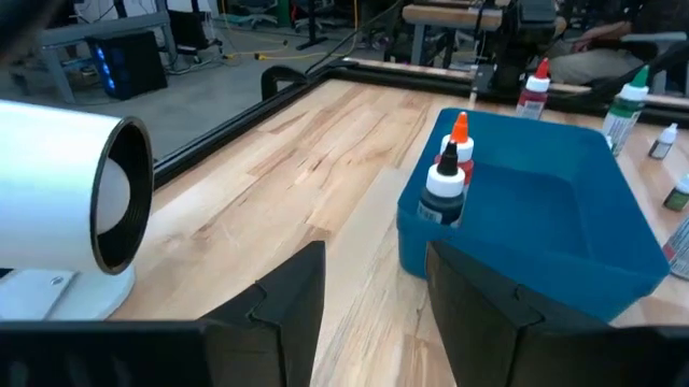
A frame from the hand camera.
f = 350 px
am i right that pixel 535,109 is further from camera than pixel 451,61
Yes or no? No
am i right that pixel 185,24 is further from camera than pixel 192,118
Yes or no? Yes
am i right that pixel 198,68 is further from camera than pixel 87,37
Yes or no? Yes
Estimate, in the real 3D scene, the distance from pixel 198,68 to pixel 230,221. Answer in m. Leave out the unit. 4.31
Give the depth of pixel 230,221 relative to the camera. Answer in m. Leave out the unit. 0.36
